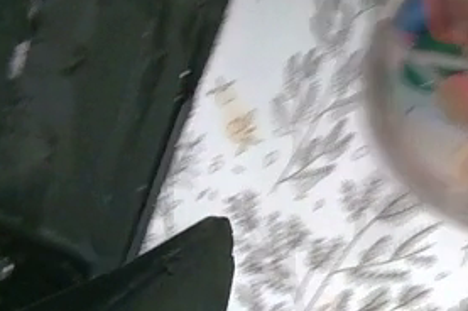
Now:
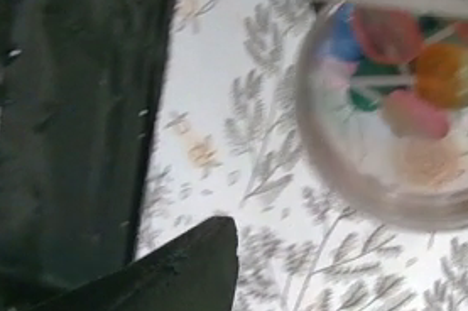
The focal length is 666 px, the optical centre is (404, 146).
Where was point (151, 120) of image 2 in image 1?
[192, 84]
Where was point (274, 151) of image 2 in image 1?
[320, 137]
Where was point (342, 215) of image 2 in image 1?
[379, 216]
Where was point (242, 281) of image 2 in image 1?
[258, 269]
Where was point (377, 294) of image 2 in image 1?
[399, 303]
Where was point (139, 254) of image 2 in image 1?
[151, 226]
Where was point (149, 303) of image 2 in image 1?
on the gripper
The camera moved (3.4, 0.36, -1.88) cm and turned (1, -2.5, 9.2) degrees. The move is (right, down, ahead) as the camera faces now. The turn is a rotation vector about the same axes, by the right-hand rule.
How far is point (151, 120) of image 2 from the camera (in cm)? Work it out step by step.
In image 1: (192, 84)
Lens distortion: small
Without the rotation = (192, 84) rotated by (-1, 2.5, -9.2) degrees = (218, 128)
Parallax in x = 218 - 151 = 67 px
Pixels from centre = 218 - 404 = -186 px
Depth = (focal length · move right - pixels from centre · move ahead) / parallax = (666 · 3.4 - (-186) · (-1.88)) / 67 = (2264.4 - 349.68) / 67 = 1914.72 / 67 = 28.6 cm
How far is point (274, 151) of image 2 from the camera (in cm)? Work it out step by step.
In image 1: (320, 137)
Lens distortion: small
Without the rotation = (320, 137) rotated by (-1, 2.5, -9.2) degrees = (350, 160)
Parallax in x = 350 - 274 = 76 px
Pixels from centre = 350 - 404 = -54 px
Depth = (focal length · move right - pixels from centre · move ahead) / parallax = (666 · 3.4 - (-54) · (-1.88)) / 76 = (2264.4 - 101.52) / 76 = 2162.88 / 76 = 28.5 cm
